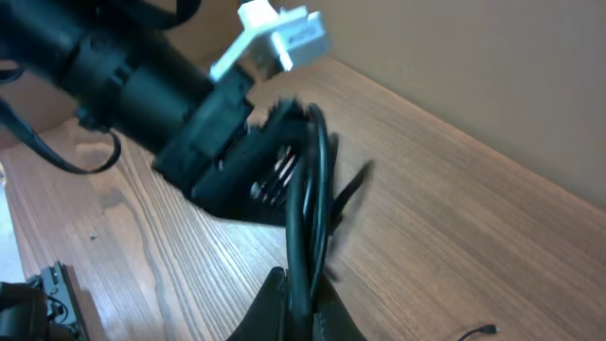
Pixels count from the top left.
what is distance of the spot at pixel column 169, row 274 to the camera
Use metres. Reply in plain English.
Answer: It's 0.481 meters away.
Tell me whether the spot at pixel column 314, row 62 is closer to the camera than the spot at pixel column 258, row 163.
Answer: No
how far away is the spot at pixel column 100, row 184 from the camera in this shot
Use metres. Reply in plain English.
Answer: Roughly 0.606 meters.
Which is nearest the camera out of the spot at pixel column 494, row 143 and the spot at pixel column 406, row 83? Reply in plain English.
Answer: The spot at pixel column 494, row 143 is nearer the lens.
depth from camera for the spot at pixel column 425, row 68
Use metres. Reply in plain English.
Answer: Somewhere near 0.642 meters.
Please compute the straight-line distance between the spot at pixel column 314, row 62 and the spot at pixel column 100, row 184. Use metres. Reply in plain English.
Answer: Just about 0.587 meters.
